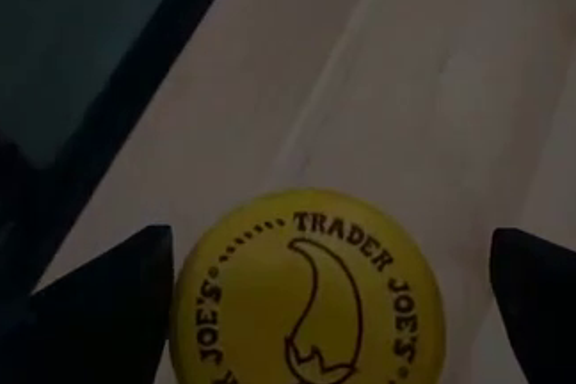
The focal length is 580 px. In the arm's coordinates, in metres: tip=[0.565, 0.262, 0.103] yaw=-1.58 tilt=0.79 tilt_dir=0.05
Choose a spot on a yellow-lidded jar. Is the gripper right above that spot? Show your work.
Yellow-lidded jar: at (306, 322)
Where the gripper would land: (343, 249)
Gap right in the image ≈ -0.007 m
Gap up in the image ≈ -0.016 m
Image right, in the arm's axes = (cos(yaw), sin(yaw)) = (cos(-1.58), sin(-1.58)) = (-0.009, -1.000)
Image up, in the arm's axes = (-sin(yaw), cos(yaw)) = (1.000, -0.009)
Move = gap right × image right + gap up × image up = -0.007 × (-0.009, -1.000) + (-0.016) × (1.000, -0.009) = (-0.016, 0.007) m
Goal = tip + move = (0.565, 0.262) + (-0.016, 0.007) = (0.549, 0.269) m
Length of the move = √((-0.016)² + 0.007²) = 0.017 m
Lined up (within 0.02 m)? 0.017 < 0.02, so yes
